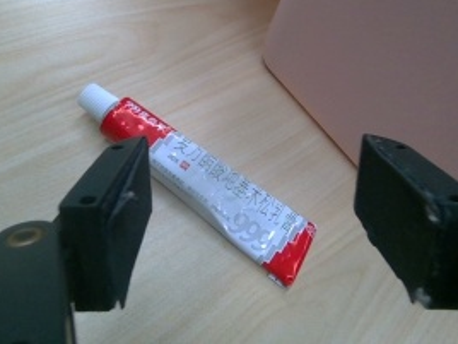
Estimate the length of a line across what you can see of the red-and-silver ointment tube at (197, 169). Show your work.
Physical span: about 12.4 cm
Opposite edges: (101, 87), (303, 260)
Span in the image = sqrt((303 - 101)^2 + (260 - 87)^2) = 266 px
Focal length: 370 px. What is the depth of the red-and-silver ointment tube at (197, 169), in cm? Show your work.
Distance from the camera = focal length * physical span / span in the image = 370 * 12.4 / 266 = 17.2 cm
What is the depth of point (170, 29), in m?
0.23
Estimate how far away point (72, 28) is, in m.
0.21
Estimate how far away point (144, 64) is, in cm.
21.4
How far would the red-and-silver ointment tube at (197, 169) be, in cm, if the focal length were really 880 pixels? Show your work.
Distance from the camera = focal length * physical span / span in the image = 880 * 12.4 / 266 = 41.0 cm
